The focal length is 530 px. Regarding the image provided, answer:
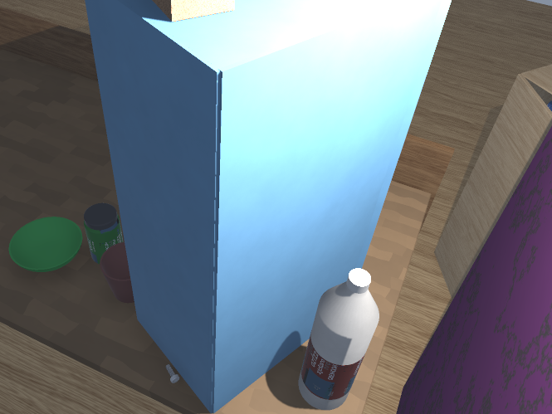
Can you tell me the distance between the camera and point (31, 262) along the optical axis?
104.1 cm

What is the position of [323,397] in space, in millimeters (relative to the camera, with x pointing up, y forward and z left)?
(-310, 866, -77)

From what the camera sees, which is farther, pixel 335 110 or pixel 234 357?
pixel 234 357

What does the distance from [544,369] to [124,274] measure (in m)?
0.73

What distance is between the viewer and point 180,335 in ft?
2.66

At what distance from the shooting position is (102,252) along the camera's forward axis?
1025 millimetres

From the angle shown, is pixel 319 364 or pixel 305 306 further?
pixel 305 306

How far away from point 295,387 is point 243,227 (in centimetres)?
44.9

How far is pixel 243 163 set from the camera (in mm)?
510

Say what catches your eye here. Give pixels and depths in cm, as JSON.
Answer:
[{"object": "bottle", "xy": [339, 341], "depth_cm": 74.3}, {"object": "bowl", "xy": [46, 244], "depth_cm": 107.7}, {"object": "jar", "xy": [101, 229], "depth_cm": 98.2}]

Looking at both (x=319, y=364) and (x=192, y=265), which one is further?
(x=319, y=364)

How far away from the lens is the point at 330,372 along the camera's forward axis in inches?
31.69

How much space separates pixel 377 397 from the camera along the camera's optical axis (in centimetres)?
189.3

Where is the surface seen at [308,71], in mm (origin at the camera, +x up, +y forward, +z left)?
(128, 495, -31)

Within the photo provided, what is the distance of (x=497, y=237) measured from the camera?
1.23 meters

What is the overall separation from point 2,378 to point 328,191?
5.358ft

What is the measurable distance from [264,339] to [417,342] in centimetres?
139.4

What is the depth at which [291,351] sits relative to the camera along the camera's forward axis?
37.86 inches
